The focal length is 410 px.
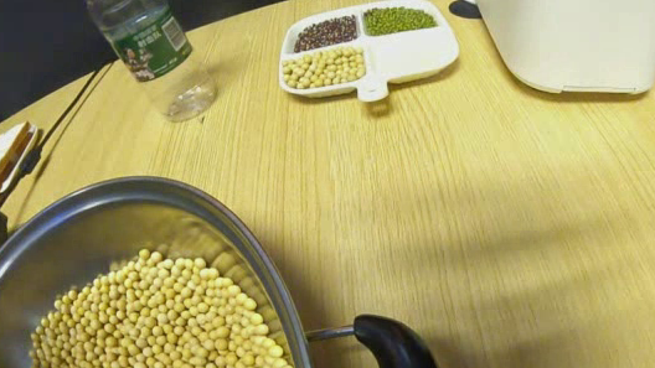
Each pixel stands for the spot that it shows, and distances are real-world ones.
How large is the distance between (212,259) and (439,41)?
260mm

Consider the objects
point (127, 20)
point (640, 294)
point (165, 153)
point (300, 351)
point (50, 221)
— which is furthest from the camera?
point (165, 153)

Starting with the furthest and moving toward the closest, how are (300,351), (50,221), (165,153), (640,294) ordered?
(165,153)
(50,221)
(640,294)
(300,351)

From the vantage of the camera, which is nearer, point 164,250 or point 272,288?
point 272,288

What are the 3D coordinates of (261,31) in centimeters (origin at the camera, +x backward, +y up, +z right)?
(-44.6, 21.1, -8.3)

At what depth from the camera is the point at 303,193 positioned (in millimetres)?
257

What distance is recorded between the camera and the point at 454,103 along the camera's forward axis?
27.6 cm

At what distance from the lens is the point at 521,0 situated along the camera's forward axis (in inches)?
8.16

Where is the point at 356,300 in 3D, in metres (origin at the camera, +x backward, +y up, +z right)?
(-0.199, -0.069, 0.015)

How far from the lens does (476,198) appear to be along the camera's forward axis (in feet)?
0.72

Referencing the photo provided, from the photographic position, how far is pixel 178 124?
360 millimetres

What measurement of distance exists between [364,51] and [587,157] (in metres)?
0.20

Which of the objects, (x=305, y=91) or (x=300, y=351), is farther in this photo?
(x=305, y=91)

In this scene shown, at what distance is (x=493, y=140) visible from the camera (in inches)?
9.64

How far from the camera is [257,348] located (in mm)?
176

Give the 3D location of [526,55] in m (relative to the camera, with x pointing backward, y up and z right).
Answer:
(-0.233, 0.103, 0.133)

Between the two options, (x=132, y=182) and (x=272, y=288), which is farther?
(x=132, y=182)

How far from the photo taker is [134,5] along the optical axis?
258 millimetres

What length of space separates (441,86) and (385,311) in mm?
200

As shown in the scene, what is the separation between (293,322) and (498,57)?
0.29 meters

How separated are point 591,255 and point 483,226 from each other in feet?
0.21

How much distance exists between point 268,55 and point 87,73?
0.44 m

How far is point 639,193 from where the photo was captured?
0.19 meters
